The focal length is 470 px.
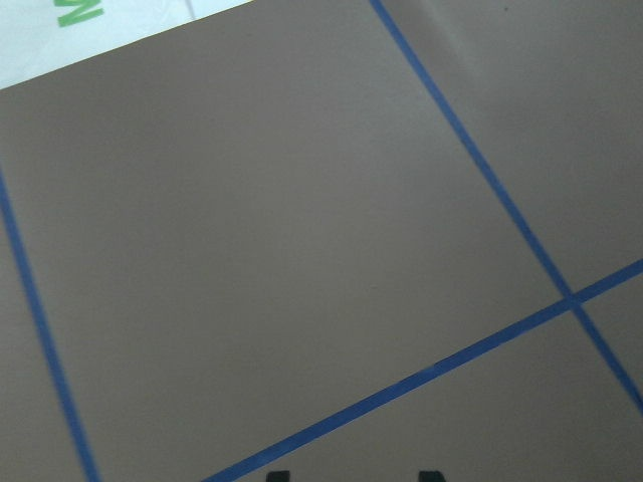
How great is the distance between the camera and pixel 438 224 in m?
0.408

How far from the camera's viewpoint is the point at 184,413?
36.3 centimetres

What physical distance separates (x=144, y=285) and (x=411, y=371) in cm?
23.1

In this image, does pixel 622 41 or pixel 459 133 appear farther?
pixel 622 41

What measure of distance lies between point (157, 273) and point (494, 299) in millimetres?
284

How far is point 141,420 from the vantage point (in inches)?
14.25

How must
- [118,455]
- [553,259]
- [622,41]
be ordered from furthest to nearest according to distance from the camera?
[622,41] > [553,259] > [118,455]

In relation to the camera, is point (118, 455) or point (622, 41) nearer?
point (118, 455)

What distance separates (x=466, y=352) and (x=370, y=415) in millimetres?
92

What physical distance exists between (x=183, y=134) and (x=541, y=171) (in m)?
0.331

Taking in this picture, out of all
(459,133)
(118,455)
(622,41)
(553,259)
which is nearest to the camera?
(118,455)

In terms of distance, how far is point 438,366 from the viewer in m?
0.371

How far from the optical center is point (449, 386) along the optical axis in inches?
14.44

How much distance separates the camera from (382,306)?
0.387 metres

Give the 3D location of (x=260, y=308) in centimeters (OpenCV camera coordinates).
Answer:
(-5.1, 5.4, 38.7)

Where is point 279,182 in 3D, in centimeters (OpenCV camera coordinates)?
(-3.8, -5.6, 42.2)

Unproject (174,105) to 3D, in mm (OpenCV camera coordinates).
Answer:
(-141, -132, 446)

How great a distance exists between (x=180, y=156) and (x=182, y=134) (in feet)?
0.075

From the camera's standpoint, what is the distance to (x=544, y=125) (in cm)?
43.9

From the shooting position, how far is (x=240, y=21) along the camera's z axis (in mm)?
476

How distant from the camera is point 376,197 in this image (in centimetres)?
41.7

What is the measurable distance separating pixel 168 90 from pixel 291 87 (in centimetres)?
11.9
